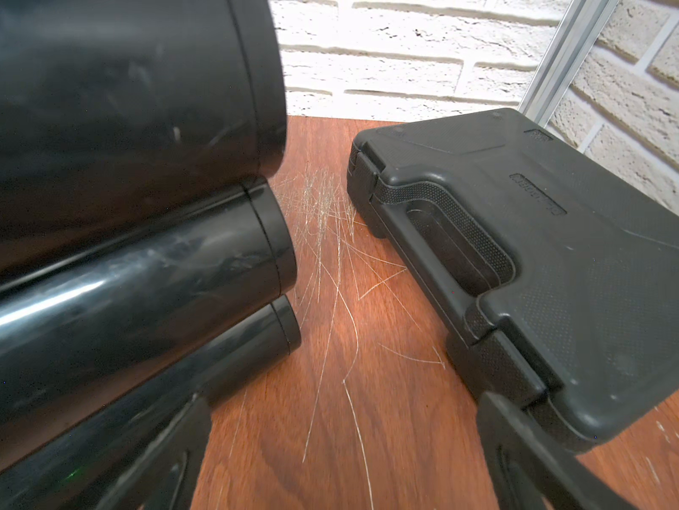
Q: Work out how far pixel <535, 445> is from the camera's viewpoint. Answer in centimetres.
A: 7.4 centimetres
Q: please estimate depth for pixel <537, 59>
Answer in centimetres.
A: 38.3 centimetres
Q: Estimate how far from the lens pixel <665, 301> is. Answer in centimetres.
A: 15.5 centimetres
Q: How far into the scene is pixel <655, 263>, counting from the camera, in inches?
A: 6.7 inches
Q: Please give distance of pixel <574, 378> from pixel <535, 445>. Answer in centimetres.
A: 7.2 centimetres
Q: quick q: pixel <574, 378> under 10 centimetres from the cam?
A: No
